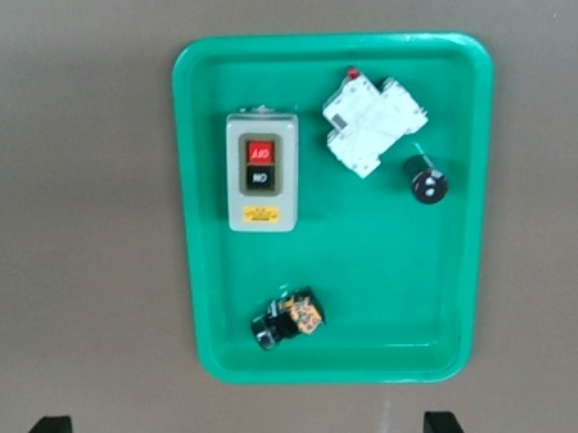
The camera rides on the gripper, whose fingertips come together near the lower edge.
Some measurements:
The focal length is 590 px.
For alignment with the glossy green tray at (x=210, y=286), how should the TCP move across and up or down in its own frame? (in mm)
64 left, 52 down

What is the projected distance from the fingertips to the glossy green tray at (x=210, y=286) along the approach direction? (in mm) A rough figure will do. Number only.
386

